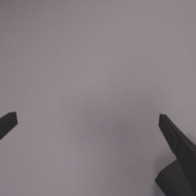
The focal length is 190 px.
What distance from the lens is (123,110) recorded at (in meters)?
0.31

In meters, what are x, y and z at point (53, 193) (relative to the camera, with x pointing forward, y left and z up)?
(0.241, 0.055, -0.120)

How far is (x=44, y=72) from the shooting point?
0.38 metres

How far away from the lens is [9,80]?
36.8cm

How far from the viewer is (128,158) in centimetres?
26.1

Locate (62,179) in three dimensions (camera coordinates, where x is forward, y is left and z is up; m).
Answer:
(0.251, 0.046, -0.106)

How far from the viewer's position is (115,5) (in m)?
0.51

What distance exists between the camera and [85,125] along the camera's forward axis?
29.8 centimetres

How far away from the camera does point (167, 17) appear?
46.2 centimetres

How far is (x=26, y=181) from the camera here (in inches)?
9.96

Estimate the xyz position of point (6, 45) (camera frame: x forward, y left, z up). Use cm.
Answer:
(43.4, 19.8, 11.2)

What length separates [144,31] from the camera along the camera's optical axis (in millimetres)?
436
